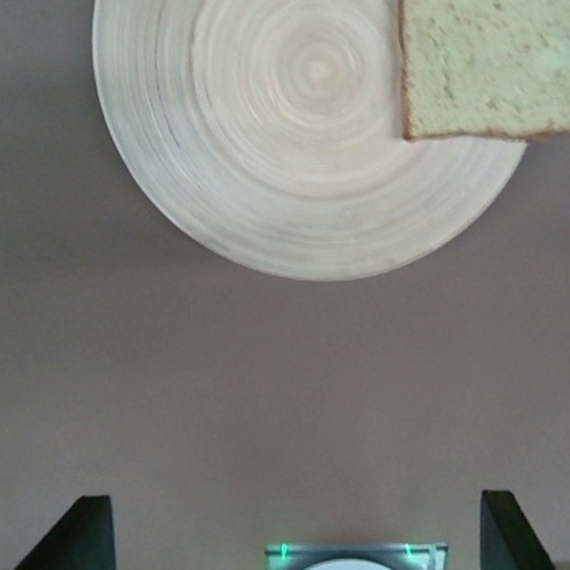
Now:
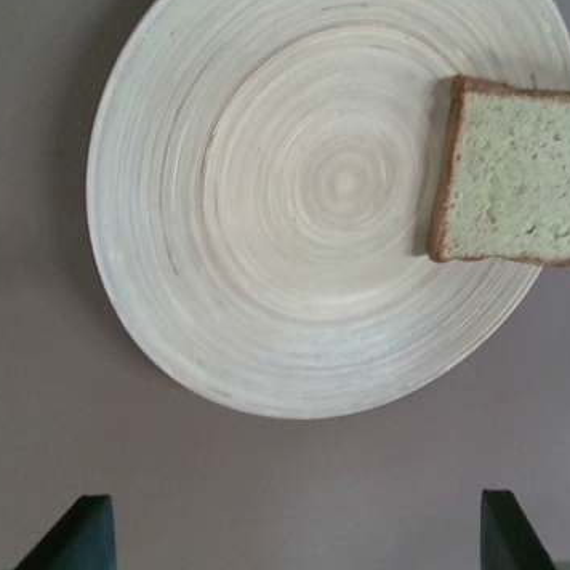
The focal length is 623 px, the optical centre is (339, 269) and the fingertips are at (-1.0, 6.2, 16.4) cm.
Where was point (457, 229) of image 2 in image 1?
[420, 108]
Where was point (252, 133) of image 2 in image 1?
[227, 32]
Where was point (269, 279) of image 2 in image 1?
[262, 156]
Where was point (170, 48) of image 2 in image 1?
out of view
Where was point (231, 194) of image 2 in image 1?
[218, 83]
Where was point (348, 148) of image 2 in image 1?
[314, 39]
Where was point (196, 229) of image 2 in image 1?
[192, 111]
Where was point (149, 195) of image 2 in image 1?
[147, 81]
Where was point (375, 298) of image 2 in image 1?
[363, 178]
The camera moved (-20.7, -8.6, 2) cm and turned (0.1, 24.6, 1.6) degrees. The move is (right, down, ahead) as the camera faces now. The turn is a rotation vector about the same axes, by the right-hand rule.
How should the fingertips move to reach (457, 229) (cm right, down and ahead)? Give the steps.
Same point in image 1: (420, 108)
Lens distortion: small
With the camera's turn undone = (420, 108) rotated by (-0.1, -24.6, -1.6) degrees = (141, 104)
Parallax in x = 141 - 457 = -316 px
Pixels from centre = 141 - 339 = -198 px
Depth = (focal length * move right - pixels from centre * move ahead) / parallax = (623 * (-20.7) - (-198) * 2) / (-316) = (-12896.1 - (-396)) / (-316) = -12500.1 / (-316) = 39.6 cm
Right of the camera = (x - centre x) * depth / focal length = (457 - 339) * 39.6 / 623 = 7.5 cm
Down from the camera = (y - centre y) * depth / focal length = (229 - 269) * 39.6 / 623 = -2.5 cm
Offset = (right, down, depth) - fingertips = (7.5, -2.5, 39.6) - (-1.0, 6.2, 16.4) = (8.5, -8.7, 23.2) cm
Between the fingers? no
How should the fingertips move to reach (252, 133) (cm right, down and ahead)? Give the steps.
Same point in image 1: (227, 32)
Lens distortion: small
With the camera's turn undone = (227, 32) rotated by (-0.1, -24.6, -1.6) degrees = (-102, -6)
Parallax in x = -102 - 252 = -354 px
Pixels from centre = -102 - 339 = -441 px
Depth = (focal length * move right - pixels from centre * move ahead) / parallax = (623 * (-20.7) - (-441) * 2) / (-354) = (-12896.1 - (-882)) / (-354) = -12014.1 / (-354) = 33.9 cm
Right of the camera = (x - centre x) * depth / focal length = (252 - 339) * 33.9 / 623 = -4.7 cm
Down from the camera = (y - centre y) * depth / focal length = (133 - 269) * 33.9 / 623 = -7.4 cm
Offset = (right, down, depth) - fingertips = (-4.7, -7.4, 33.9) - (-1.0, 6.2, 16.4) = (-3.7, -13.6, 17.5) cm
Between the fingers? no
